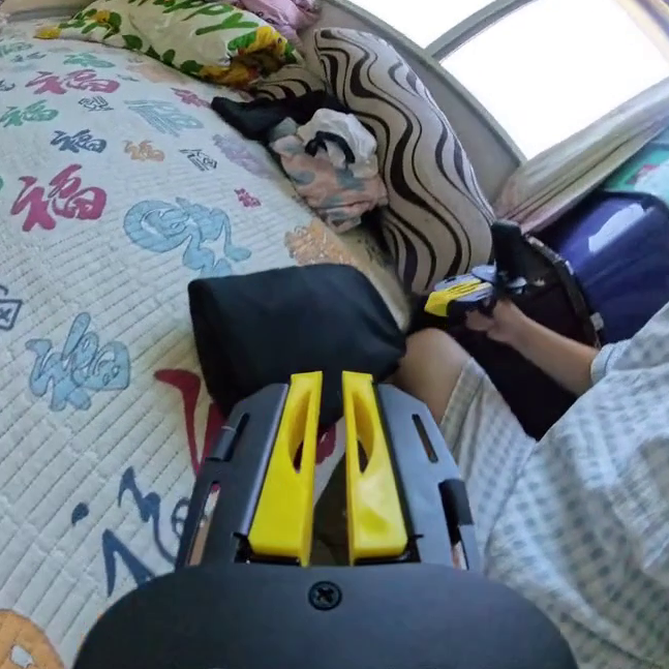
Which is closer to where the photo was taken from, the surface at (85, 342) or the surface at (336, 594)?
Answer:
surface at (336, 594)
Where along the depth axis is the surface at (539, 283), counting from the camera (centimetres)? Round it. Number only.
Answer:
60
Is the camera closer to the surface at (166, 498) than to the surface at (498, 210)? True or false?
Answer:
true
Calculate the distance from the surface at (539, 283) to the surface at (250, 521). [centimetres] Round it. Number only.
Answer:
76
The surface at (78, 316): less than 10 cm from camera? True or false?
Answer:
false
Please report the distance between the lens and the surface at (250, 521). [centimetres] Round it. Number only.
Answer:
6
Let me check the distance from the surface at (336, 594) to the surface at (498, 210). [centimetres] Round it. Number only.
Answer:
125
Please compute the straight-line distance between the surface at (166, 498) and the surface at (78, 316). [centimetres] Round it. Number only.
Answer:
18
